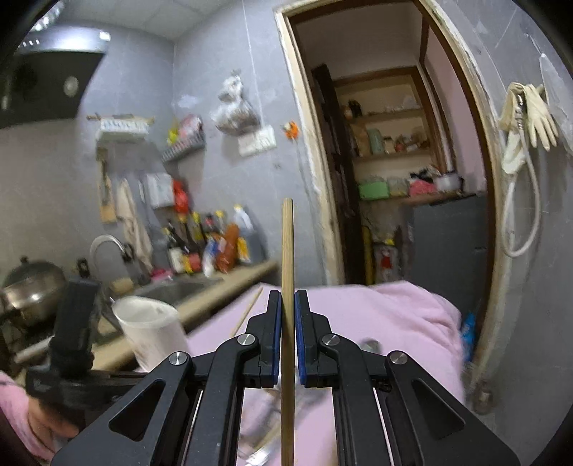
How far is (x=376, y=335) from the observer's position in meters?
0.32

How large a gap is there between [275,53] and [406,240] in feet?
4.19

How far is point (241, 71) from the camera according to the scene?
0.80 m

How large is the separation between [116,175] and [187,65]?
806 mm

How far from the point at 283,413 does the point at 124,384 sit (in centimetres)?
11.0

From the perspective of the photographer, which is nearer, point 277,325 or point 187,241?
point 277,325

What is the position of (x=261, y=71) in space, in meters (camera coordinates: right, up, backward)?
(-0.101, 0.745, -0.766)

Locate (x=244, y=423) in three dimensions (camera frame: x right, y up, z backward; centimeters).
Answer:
(-4.8, -22.1, -19.3)

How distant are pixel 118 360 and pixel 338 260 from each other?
0.81m

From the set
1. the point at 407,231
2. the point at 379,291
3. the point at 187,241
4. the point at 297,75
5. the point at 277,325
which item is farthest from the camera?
the point at 407,231

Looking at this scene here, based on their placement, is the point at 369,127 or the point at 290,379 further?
the point at 369,127

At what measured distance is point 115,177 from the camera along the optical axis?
768 millimetres

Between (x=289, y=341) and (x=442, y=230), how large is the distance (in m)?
1.13

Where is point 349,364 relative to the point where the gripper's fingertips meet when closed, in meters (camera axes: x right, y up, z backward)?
(0.020, -0.005, 0.067)

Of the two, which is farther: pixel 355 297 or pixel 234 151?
pixel 234 151

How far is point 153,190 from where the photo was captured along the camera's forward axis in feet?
3.02

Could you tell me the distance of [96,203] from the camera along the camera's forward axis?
686mm

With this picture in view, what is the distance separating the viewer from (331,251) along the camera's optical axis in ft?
2.75

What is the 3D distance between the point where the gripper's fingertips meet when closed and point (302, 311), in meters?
0.03

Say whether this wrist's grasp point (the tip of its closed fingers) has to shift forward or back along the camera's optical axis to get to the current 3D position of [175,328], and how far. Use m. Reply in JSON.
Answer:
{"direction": "forward", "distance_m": 0.119}

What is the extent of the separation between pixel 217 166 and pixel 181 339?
890 millimetres

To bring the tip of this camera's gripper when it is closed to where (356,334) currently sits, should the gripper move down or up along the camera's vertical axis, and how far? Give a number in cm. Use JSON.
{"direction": "down", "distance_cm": 12.6}

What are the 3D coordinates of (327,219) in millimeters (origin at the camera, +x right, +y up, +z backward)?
(160, 74, -816)

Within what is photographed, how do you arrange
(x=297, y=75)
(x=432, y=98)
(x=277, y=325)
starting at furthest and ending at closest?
(x=432, y=98)
(x=297, y=75)
(x=277, y=325)

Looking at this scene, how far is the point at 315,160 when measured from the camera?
2.560 ft

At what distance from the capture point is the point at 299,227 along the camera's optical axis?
862 millimetres

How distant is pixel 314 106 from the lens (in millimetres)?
765
